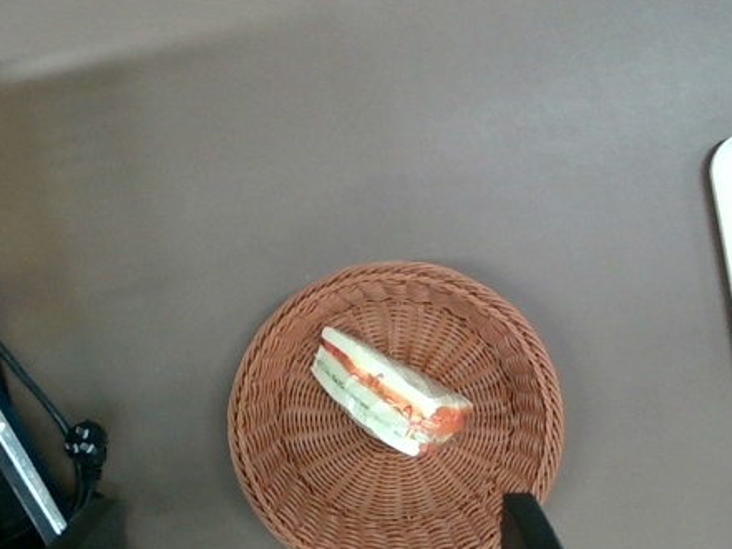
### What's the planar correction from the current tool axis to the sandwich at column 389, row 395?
right: 0.7 cm and down: 8.9 cm

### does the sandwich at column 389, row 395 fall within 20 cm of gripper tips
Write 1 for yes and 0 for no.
0

